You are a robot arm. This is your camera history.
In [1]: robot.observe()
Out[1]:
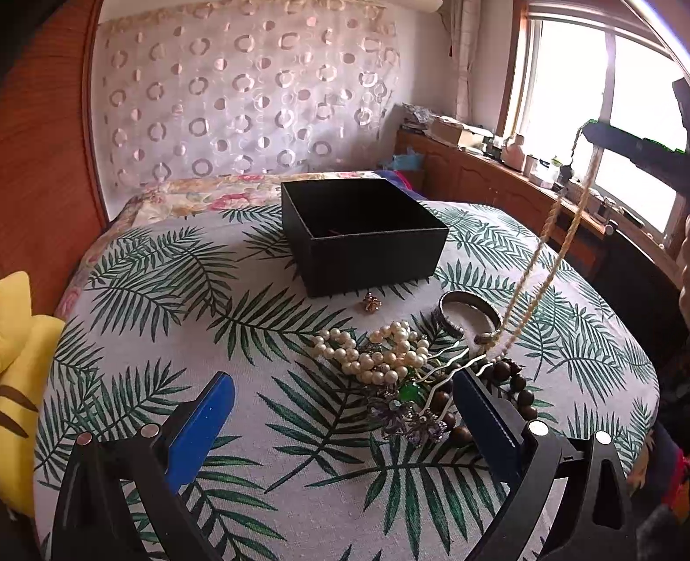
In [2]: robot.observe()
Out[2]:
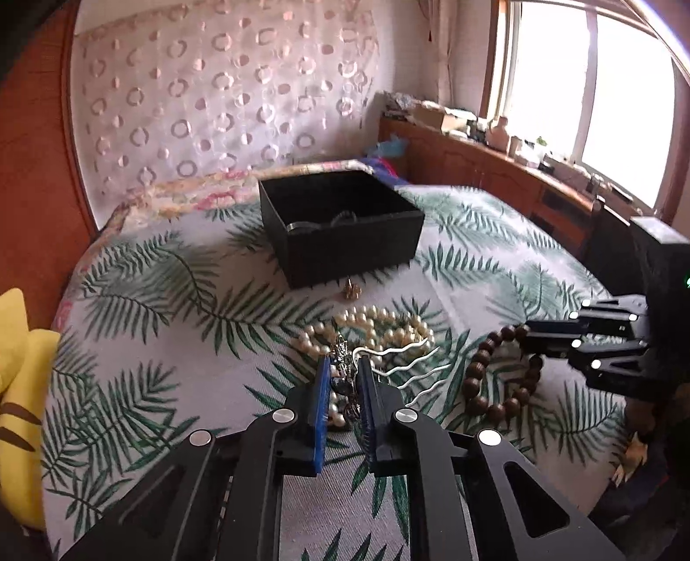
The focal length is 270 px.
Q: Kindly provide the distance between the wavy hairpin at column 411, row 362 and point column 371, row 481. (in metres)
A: 0.09 metres
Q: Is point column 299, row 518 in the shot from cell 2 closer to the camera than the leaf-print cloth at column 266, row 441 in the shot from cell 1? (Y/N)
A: Y
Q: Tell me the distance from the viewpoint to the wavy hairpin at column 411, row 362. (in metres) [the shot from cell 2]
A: 0.18 metres
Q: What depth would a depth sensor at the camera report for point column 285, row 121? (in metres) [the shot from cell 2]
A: 1.77 metres
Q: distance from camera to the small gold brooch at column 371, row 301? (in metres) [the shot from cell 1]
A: 0.22 metres
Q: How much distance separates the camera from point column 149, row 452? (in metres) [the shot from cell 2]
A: 0.11 metres
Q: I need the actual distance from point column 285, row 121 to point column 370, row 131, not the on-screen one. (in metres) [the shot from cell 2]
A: 0.73 metres
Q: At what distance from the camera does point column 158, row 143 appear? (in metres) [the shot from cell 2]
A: 1.42 metres
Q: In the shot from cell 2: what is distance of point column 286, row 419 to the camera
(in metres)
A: 0.07 metres
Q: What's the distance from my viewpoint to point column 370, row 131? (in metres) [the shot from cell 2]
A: 2.06 metres
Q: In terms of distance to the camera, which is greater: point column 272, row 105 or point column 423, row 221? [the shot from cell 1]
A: point column 272, row 105
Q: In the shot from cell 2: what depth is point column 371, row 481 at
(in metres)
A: 0.12 metres
